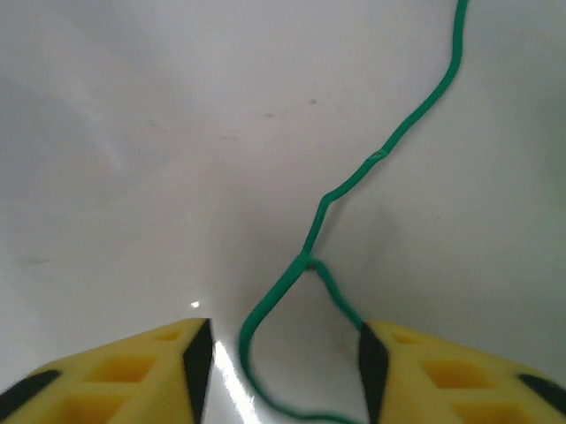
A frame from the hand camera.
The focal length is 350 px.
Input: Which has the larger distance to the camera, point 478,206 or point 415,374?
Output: Point 478,206.
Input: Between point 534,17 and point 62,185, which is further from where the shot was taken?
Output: Point 62,185.
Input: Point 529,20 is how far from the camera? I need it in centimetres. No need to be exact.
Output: 11 centimetres.
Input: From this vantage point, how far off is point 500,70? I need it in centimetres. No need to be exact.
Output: 11 centimetres.
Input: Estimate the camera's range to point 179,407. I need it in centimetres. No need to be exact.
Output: 7 centimetres.
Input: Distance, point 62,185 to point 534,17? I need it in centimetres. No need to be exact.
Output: 18 centimetres.
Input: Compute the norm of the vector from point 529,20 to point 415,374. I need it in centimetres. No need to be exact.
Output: 12 centimetres.
